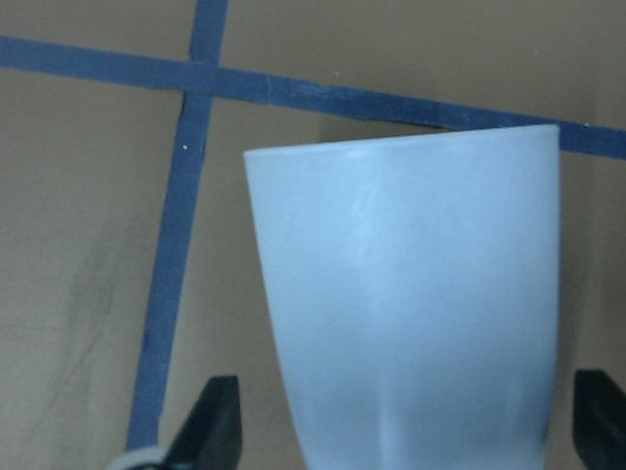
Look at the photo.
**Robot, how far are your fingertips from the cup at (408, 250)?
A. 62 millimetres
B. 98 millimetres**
A.

